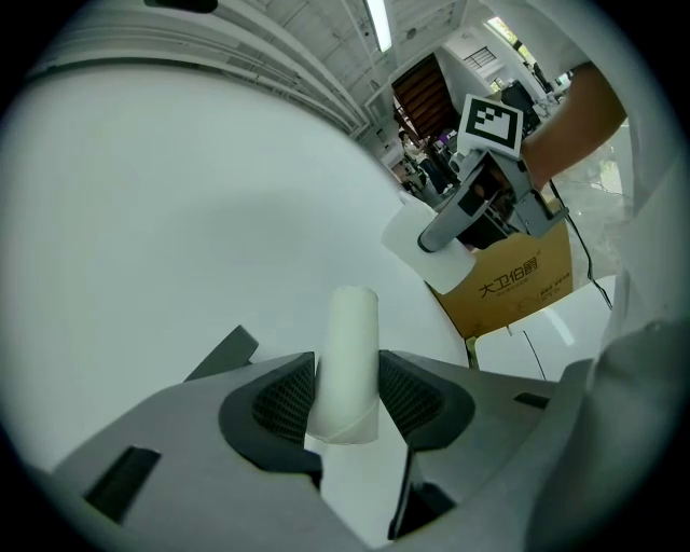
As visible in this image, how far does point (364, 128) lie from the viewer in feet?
10.982

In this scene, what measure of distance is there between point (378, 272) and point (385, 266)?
6.7 cm

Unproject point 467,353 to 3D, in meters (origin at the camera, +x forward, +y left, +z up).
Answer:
(0.829, -0.775, -0.512)

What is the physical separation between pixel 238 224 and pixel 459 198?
0.305m

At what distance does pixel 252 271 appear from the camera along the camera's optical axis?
0.218 meters

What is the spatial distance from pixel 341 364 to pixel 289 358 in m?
0.031

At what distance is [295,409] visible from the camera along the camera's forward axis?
0.067 m

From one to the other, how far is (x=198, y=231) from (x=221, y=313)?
0.123 metres

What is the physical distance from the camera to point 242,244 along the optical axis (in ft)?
0.735

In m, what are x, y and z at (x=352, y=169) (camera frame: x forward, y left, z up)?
(1.021, -0.046, 0.719)

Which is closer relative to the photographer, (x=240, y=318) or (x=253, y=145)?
(x=240, y=318)

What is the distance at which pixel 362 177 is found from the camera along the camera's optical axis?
44.27 inches

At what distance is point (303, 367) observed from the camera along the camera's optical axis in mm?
78

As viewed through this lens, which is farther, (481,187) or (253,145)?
(253,145)

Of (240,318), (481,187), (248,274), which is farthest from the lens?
(248,274)

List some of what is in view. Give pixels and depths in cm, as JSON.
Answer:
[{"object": "tube", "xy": [349, 356], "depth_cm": 9.4}]

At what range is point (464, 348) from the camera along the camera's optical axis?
2.744 feet

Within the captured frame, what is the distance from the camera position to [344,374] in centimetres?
8.7
